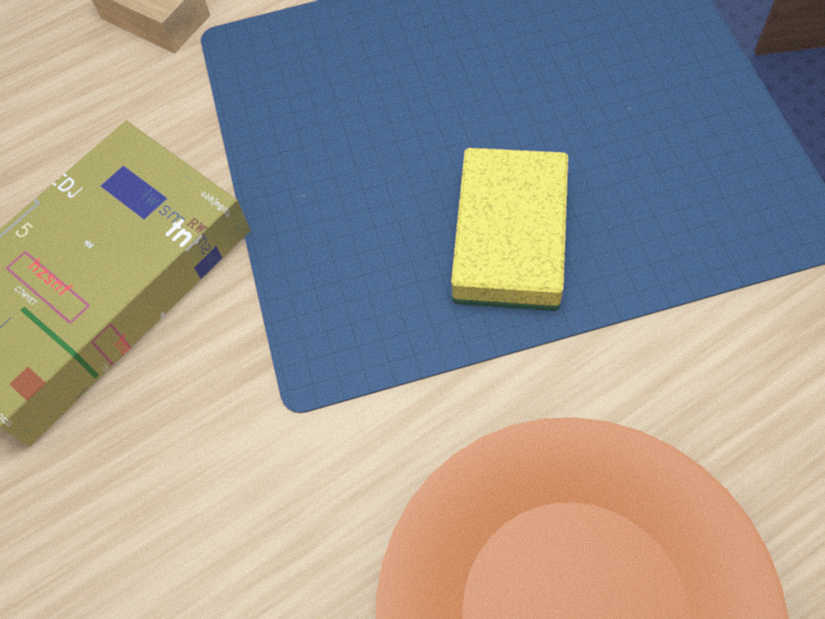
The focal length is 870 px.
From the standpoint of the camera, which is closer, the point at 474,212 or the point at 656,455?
the point at 656,455

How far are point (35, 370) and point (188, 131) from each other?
0.655 ft

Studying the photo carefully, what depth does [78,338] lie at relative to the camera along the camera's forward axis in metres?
0.48

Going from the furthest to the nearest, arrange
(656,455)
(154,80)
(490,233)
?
(154,80) > (490,233) > (656,455)

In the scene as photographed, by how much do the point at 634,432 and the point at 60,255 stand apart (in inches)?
13.29

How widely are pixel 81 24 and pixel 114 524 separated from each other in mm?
376

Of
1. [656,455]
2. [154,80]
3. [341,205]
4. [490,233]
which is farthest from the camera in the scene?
[154,80]

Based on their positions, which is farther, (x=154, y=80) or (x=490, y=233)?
(x=154, y=80)

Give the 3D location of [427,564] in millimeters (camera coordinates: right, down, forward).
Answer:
(7, 128, 439)

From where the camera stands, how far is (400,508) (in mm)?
465

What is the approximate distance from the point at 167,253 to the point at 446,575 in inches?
9.34

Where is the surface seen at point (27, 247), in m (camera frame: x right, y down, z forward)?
(-0.224, -0.036, 0.509)

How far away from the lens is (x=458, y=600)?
17.19 inches

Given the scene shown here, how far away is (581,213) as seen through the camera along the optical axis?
53.8 centimetres

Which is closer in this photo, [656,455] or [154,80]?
[656,455]

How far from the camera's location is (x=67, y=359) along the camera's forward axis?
1.556ft

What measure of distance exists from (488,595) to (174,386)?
21.3 cm

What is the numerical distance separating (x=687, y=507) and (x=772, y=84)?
1515mm

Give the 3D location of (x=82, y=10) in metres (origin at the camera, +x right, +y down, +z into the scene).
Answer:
(-0.245, -0.221, 0.647)

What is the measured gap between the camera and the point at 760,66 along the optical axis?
1755mm

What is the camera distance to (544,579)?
0.44m

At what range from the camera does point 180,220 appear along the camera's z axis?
51.1 centimetres

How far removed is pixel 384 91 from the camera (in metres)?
0.59
